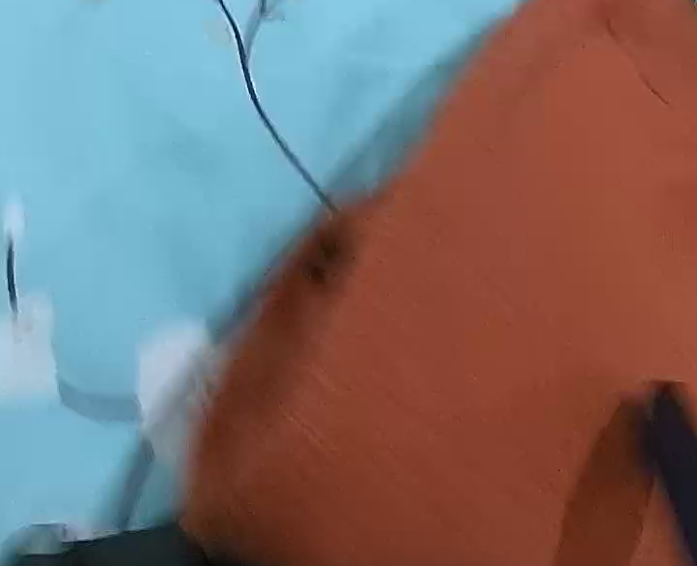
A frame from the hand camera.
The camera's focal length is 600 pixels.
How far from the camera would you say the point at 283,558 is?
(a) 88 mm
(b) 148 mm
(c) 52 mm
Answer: a
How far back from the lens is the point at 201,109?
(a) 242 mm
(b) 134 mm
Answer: b
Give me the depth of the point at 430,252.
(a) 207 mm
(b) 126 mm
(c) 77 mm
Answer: b
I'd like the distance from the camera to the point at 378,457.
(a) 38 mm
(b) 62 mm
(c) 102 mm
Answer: c
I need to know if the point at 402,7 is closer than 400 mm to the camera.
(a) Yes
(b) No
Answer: a
